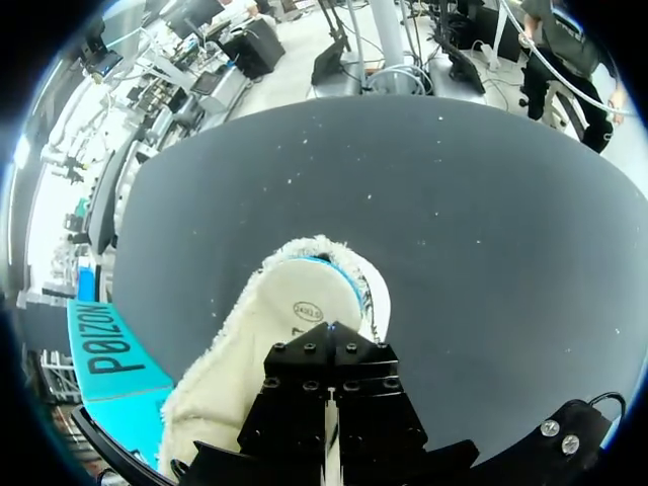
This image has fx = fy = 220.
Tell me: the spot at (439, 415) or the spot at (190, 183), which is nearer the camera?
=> the spot at (439, 415)
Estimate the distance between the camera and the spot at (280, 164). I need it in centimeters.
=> 18.6 centimeters
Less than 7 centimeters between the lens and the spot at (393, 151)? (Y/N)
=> N
